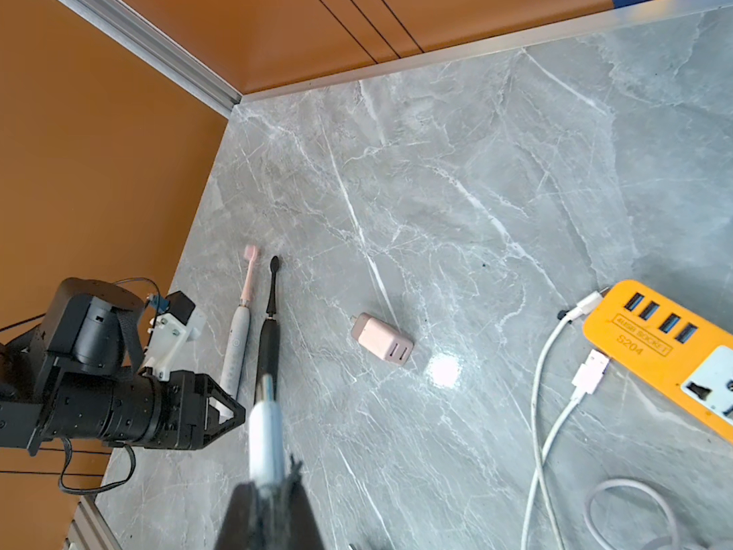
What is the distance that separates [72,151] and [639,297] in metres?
0.73

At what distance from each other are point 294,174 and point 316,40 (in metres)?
0.18

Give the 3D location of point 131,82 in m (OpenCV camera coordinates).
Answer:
(-0.399, -0.306, 0.686)

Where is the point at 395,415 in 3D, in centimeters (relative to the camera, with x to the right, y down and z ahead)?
(2.2, 12.4, 45.6)

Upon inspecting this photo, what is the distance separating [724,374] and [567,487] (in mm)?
121

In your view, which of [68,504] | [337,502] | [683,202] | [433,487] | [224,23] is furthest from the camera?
[68,504]

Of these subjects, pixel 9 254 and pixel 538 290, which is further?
pixel 9 254

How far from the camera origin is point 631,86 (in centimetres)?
42.5

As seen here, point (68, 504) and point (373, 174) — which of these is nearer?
point (373, 174)

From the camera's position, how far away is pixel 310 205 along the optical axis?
1.981 ft

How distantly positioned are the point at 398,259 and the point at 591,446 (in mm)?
223

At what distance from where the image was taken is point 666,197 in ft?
1.28

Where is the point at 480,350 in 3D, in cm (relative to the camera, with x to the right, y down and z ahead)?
(9.3, 6.0, 43.0)

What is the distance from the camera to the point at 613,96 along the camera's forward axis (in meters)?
0.43

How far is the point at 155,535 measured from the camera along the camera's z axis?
59.7 cm

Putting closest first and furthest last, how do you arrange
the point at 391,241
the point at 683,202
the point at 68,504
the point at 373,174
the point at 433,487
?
the point at 683,202, the point at 433,487, the point at 391,241, the point at 373,174, the point at 68,504

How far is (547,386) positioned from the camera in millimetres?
396

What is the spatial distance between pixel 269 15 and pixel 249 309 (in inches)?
14.86

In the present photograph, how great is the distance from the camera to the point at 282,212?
2.082ft

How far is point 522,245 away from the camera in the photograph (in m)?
0.44

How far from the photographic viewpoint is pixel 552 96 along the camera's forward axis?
46.1 centimetres

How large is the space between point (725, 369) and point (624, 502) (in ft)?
0.34

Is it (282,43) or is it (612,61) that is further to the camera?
(282,43)
